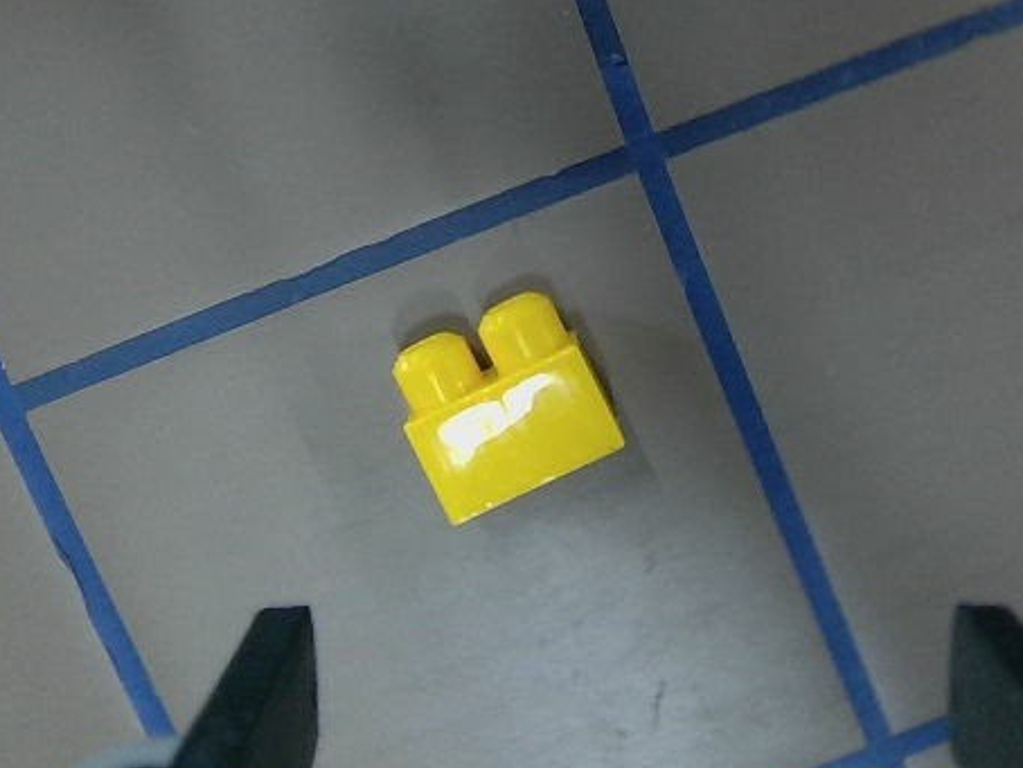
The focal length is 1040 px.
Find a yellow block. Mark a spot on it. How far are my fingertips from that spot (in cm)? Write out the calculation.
Where the fingertips would meet: pixel (638, 624), depth ≈ 16.0 cm
Yellow block: pixel (499, 431), depth ≈ 33.5 cm
Forward = object depth − fingertip depth = 33.5 − 16.0 = 17.5 cm
Right of the fingertips ≈ -3.1 cm
Down from the fingertips ≈ 0.1 cm
Total distance = √(forward² + right² + down²) = √(17.5² + (-3.1)² + 0.1²) = 17.8 cm
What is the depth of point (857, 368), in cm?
36.8
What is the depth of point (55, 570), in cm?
36.9
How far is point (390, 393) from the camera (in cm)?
36.5
